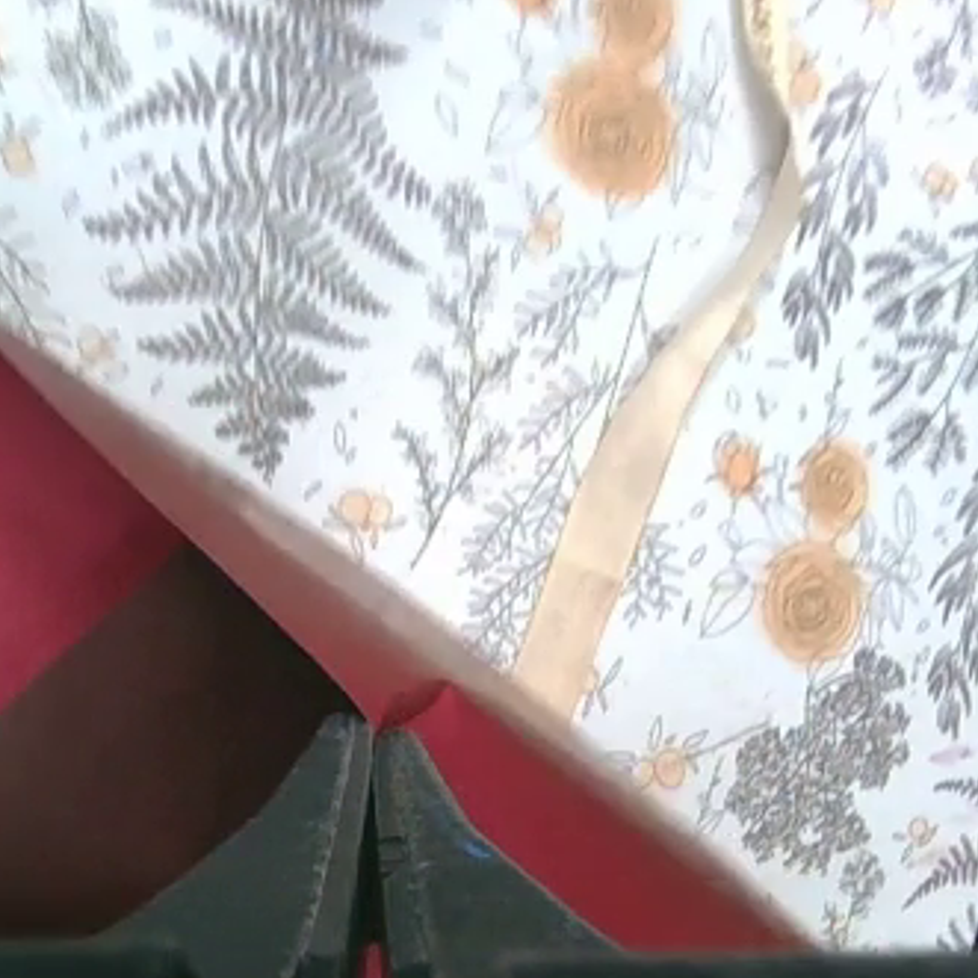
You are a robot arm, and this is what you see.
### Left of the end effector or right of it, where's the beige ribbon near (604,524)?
Should be right.

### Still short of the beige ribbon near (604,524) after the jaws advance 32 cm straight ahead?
no

